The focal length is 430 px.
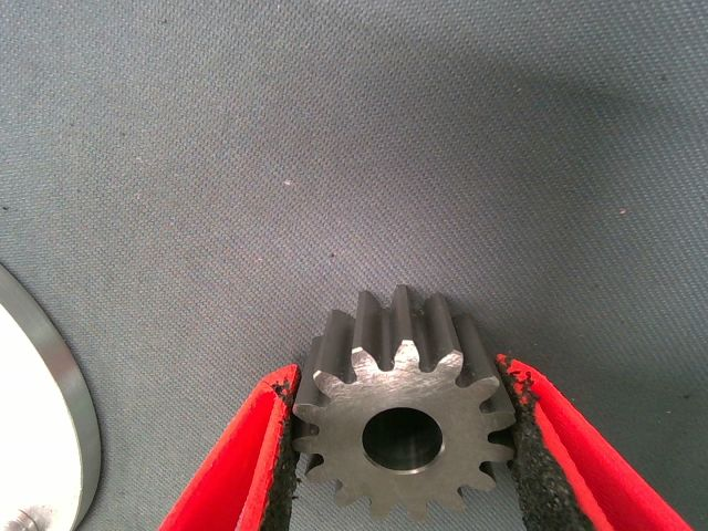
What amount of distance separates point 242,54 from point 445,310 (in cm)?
6.2

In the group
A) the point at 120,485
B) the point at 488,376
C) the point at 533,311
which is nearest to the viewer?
the point at 488,376

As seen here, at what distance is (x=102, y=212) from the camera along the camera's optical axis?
88 millimetres

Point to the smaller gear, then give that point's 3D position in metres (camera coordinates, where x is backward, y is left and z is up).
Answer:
(401, 426), at (-0.086, -0.008, -0.034)

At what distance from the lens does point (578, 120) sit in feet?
0.258

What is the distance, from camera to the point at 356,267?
3.57 inches

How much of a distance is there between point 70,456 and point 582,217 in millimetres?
128

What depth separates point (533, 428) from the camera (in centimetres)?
7.3

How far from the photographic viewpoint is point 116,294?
94 mm

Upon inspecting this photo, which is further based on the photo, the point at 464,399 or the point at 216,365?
the point at 216,365

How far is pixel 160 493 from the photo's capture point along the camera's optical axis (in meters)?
0.114

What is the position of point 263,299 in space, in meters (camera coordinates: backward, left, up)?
(-0.094, 0.021, -0.009)

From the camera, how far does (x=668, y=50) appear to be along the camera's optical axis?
0.074 meters

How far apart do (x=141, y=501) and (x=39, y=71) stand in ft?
0.354

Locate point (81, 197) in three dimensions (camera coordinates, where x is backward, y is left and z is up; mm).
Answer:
(-87, 58, 13)

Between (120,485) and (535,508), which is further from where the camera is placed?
(120,485)

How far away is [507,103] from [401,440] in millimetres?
68

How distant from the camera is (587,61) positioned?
75 millimetres
